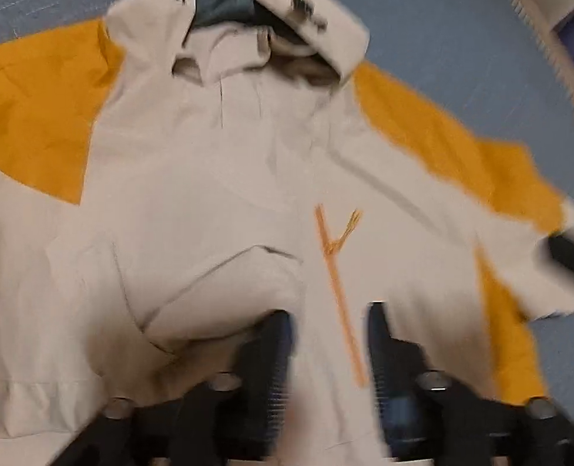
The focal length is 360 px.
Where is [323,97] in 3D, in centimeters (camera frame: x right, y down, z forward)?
(3.1, -12.3, 31.0)

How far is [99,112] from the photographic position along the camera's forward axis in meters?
0.224

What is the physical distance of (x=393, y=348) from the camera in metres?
0.090

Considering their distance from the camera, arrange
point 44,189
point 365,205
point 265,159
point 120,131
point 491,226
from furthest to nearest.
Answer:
point 491,226 → point 365,205 → point 265,159 → point 120,131 → point 44,189

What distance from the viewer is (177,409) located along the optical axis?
7.6 centimetres

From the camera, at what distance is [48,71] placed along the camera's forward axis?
0.720ft

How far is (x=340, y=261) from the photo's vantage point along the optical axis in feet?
0.922

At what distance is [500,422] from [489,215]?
361mm

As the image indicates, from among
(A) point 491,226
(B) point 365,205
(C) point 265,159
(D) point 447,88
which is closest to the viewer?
(C) point 265,159

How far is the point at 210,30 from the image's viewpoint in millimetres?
291

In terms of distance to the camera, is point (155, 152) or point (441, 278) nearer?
point (155, 152)

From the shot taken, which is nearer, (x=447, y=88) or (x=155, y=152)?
(x=155, y=152)

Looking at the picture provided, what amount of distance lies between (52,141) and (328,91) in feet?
0.776

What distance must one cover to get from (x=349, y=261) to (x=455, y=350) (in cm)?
13.2

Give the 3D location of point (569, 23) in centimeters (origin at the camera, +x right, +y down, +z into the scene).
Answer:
(99.9, -76.0, 83.5)

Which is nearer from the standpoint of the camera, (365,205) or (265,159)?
(265,159)

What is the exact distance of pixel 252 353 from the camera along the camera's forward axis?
0.325ft

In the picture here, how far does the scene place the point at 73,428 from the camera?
165mm

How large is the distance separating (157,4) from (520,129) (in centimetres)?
57.7

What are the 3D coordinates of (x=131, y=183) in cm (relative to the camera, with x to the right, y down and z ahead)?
(-10.5, -3.2, 22.6)

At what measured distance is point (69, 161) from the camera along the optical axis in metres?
0.208

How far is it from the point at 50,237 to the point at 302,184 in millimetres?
192

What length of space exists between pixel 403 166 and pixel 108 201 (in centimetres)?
27.0
